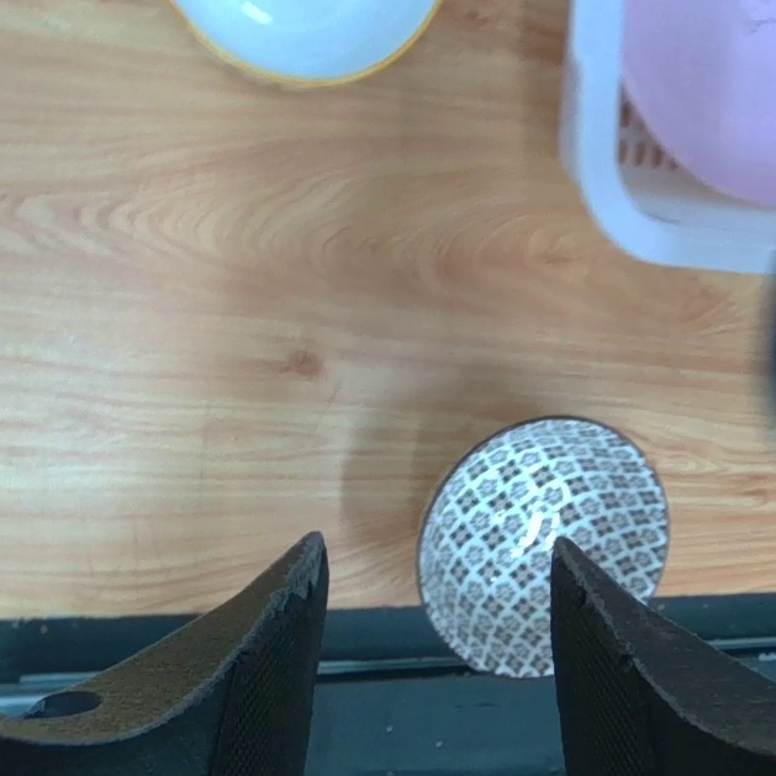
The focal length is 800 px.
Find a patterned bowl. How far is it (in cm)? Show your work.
Location: (555, 479)
Edges: (432, 623), (646, 457)
Apparent span = √((646 − 432)² + (623 − 457)²) = 271 px
True span ≈ 10.8 cm
Distance = focal length × true span ÷ apparent span = 800 × 10.8 ÷ 271 = 31.9 cm
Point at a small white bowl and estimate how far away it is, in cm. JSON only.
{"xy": [297, 41], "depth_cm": 29.4}
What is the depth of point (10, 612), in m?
0.339
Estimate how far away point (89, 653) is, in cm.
36.7
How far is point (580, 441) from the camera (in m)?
0.319
